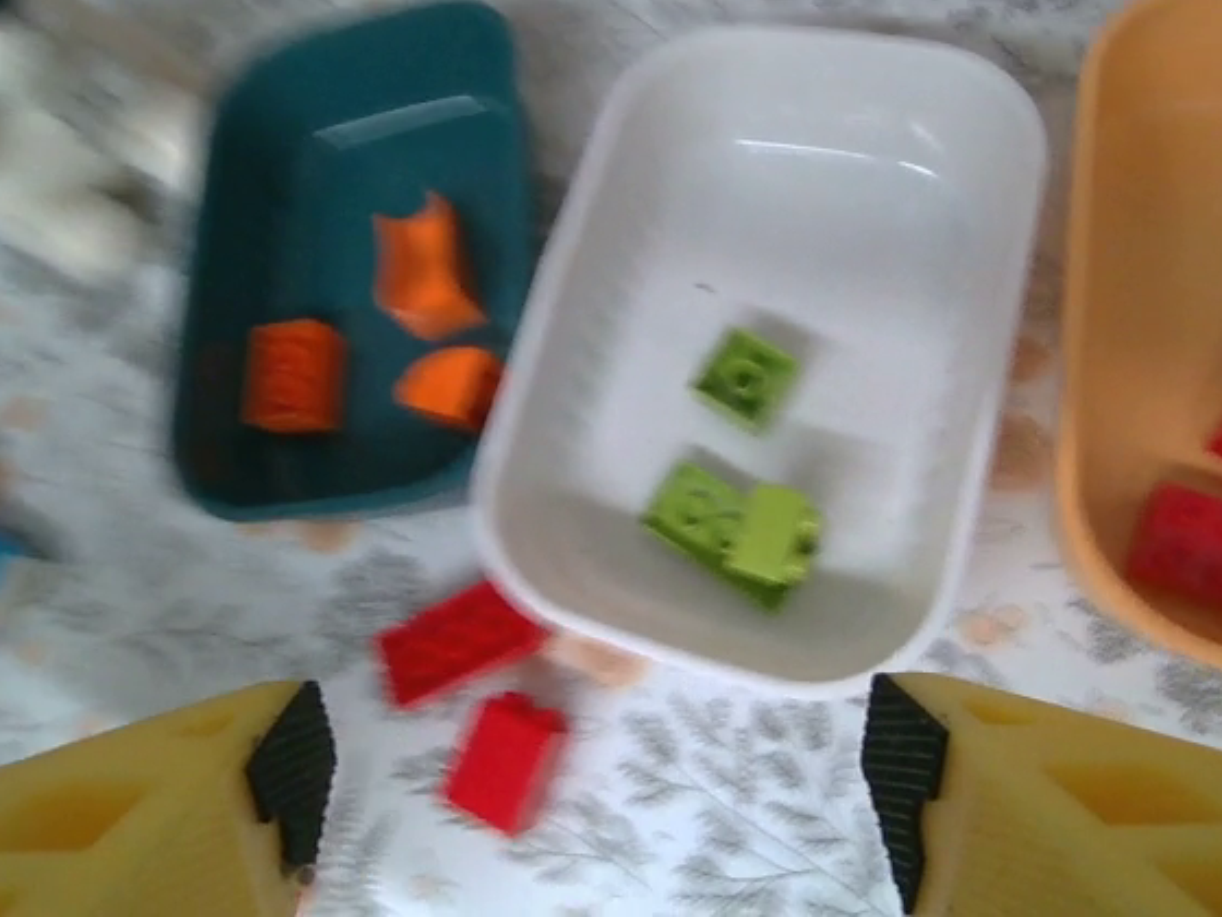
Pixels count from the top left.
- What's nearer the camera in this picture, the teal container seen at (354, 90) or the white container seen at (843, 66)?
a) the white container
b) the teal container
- a
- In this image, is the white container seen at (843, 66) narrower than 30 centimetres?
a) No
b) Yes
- b
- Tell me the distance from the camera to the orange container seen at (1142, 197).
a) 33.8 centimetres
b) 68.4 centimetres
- a
